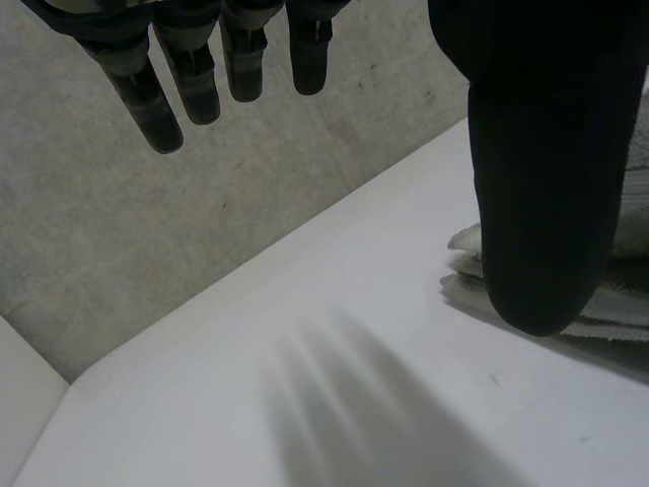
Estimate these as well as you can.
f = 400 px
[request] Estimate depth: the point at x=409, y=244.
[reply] 42.4 centimeters
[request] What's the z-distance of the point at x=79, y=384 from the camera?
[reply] 58.6 centimeters
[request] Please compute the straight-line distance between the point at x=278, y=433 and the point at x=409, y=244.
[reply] 23.6 centimeters
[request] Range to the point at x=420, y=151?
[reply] 72.1 centimeters
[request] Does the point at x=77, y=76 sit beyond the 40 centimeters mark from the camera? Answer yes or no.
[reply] Yes
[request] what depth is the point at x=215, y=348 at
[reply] 44.3 centimeters
